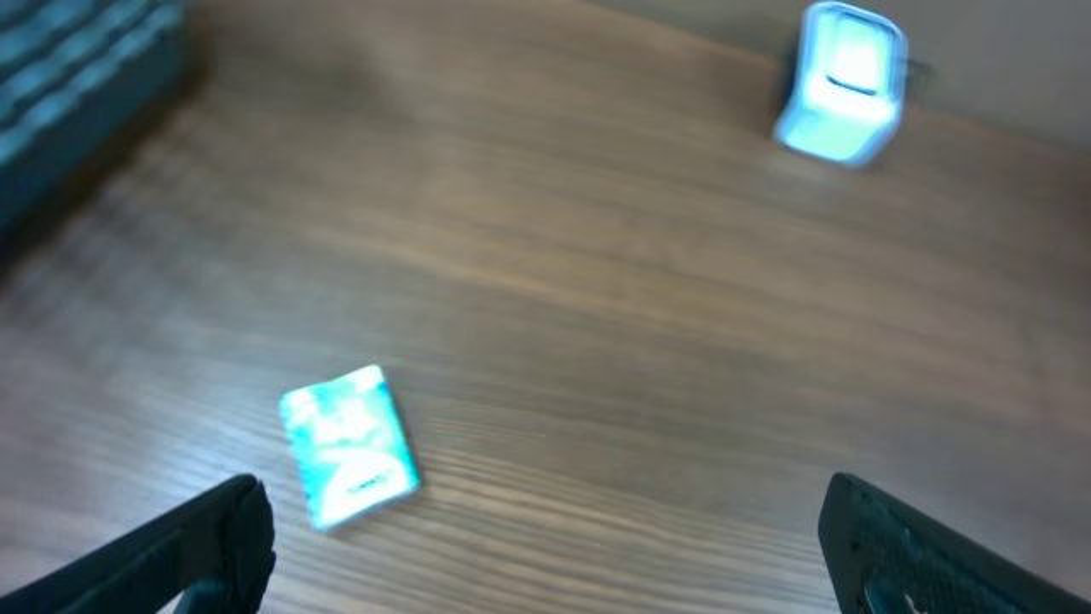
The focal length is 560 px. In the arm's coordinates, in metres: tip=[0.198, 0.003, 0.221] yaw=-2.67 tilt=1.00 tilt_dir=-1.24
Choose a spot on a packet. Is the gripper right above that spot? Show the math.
Packet: at (350, 447)
Where the gripper would land: (454, 588)
Gap right in the image ≈ -0.063 m
Gap up in the image ≈ 0.066 m
Image right, in the arm's axes = (cos(yaw), sin(yaw)) = (cos(-2.67), sin(-2.67)) = (-0.891, -0.454)
Image up, in the arm's axes = (-sin(yaw), cos(yaw)) = (0.454, -0.891)
Move = gap right × image right + gap up × image up = -0.063 × (-0.891, -0.454) + 0.066 × (0.454, -0.891) = (0.086, -0.030) m
New position = tip + move = (0.198, 0.003) + (0.086, -0.030) = (0.284, -0.027) m
Length of the move = √(0.086² + (-0.030)²) = 0.091 m
Lined up (within 0.02 m)? 0.091 ≥ 0.02, so no
